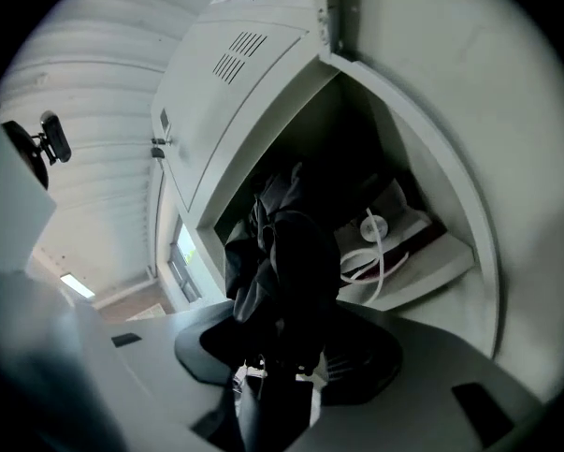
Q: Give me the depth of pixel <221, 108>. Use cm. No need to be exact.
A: 11 cm
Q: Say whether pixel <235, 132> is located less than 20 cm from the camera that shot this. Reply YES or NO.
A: YES
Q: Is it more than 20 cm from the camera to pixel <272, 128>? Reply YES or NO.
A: NO
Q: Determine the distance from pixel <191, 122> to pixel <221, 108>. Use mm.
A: 69 mm
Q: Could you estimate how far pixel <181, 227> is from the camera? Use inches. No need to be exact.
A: 78 in
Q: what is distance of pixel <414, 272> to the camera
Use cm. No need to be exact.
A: 12 cm
